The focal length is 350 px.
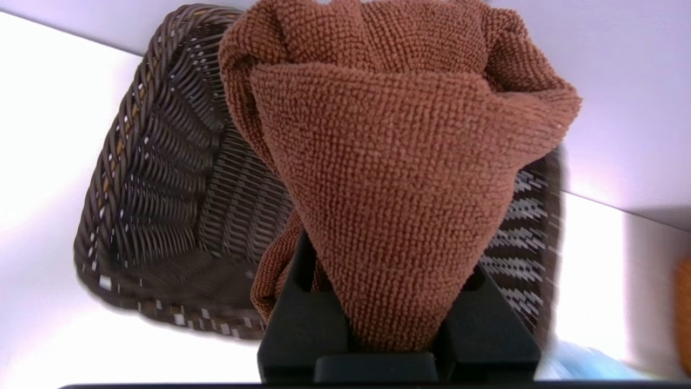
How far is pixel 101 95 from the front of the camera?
1.034 ft

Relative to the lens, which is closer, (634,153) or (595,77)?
(595,77)

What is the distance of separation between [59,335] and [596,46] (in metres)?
0.426

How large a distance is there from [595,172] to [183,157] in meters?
0.379

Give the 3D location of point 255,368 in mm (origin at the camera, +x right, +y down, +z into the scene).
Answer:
(-72, 139, 280)

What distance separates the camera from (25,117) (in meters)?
0.297

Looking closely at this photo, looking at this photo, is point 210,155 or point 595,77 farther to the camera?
point 210,155

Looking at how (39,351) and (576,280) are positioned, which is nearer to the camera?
(39,351)

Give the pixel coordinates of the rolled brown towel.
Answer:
[399,178]

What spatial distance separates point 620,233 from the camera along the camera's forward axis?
39.2cm

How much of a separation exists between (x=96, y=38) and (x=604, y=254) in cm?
56.9

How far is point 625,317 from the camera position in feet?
1.194

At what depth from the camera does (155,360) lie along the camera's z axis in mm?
268

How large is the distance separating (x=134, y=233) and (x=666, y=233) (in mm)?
539

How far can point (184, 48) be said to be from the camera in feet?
0.722

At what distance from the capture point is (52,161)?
0.292m

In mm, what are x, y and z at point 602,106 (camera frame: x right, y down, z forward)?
(196, -68, 261)

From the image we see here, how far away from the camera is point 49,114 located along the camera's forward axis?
0.302 metres
